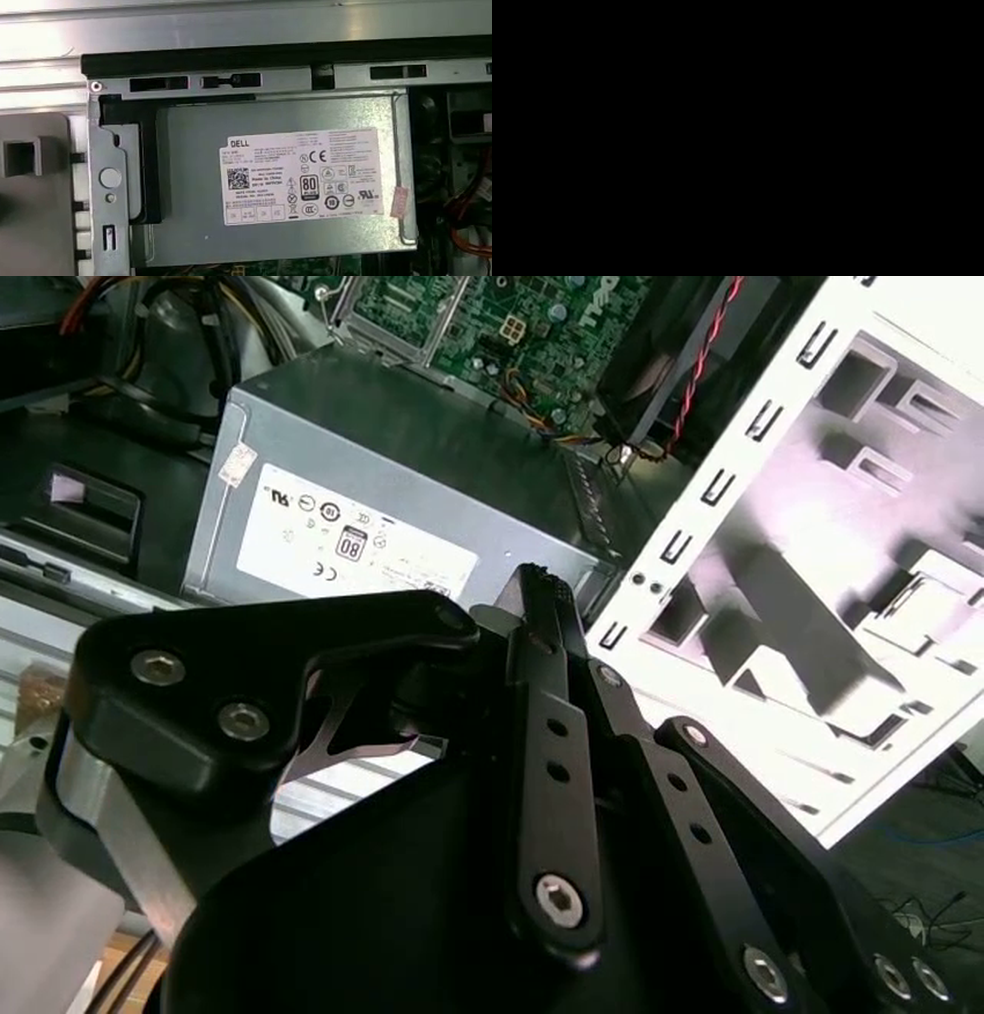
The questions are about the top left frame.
Across, is the grey power supply at (277, 191) bigger than 200 millimeters? Write 1 for yes and 0 for no.
0

Longest side of the grey power supply at (277, 191) — how long in mm?
120 millimeters

Please tell me the depth of the grey power supply at (277, 191) as seen from the camera. (Unit: mm)
220 millimeters

